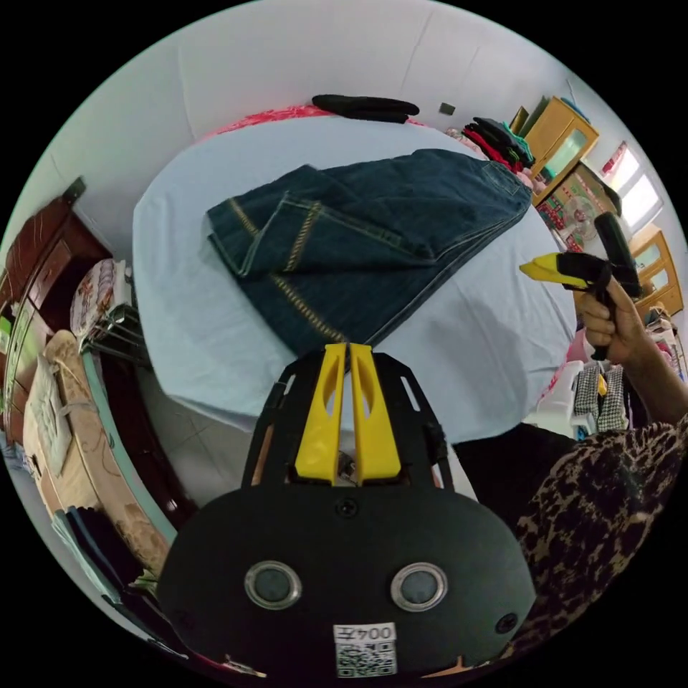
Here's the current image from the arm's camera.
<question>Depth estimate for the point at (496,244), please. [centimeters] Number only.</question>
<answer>21.5</answer>
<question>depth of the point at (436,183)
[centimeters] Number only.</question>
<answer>22.4</answer>
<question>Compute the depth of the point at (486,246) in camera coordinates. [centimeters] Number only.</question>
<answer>21.5</answer>
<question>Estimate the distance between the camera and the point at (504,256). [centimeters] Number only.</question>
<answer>21.5</answer>
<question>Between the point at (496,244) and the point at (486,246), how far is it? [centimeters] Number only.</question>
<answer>2.2</answer>
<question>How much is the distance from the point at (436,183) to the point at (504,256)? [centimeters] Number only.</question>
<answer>14.9</answer>
